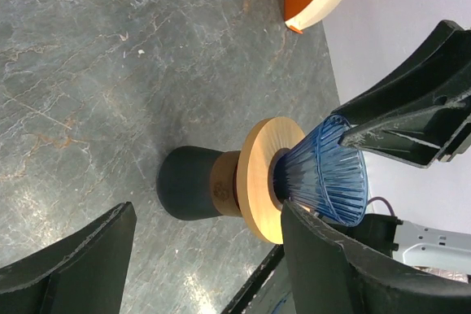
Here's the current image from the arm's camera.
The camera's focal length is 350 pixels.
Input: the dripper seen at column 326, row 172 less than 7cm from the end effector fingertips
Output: no
